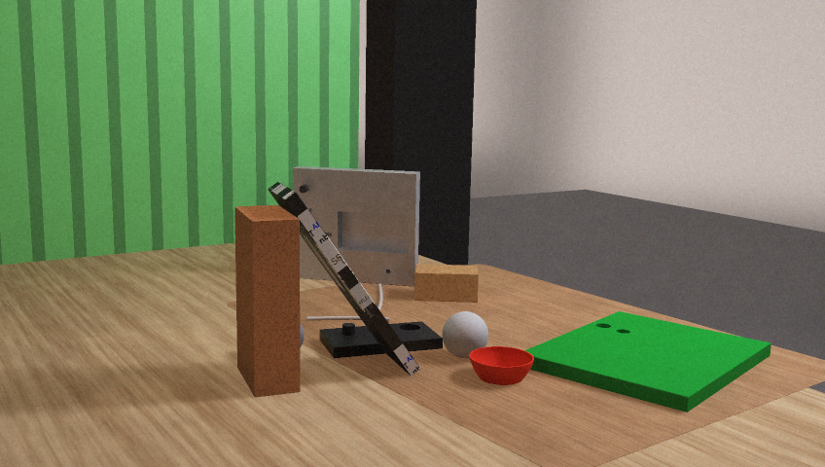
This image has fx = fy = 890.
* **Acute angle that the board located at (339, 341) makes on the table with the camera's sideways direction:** 19 deg
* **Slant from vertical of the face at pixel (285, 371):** 0 deg
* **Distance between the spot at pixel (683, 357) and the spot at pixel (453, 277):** 0.311 m
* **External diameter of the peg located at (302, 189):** 0.010 m
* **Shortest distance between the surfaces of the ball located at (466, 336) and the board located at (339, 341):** 0.012 m
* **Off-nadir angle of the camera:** 79 deg
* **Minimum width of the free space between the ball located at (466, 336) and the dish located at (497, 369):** 0.012 m
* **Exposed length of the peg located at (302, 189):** 0.011 m
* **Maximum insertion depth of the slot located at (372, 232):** 0.019 m
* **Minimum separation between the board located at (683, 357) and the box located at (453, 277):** 0.164 m
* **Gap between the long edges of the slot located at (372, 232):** 0.050 m
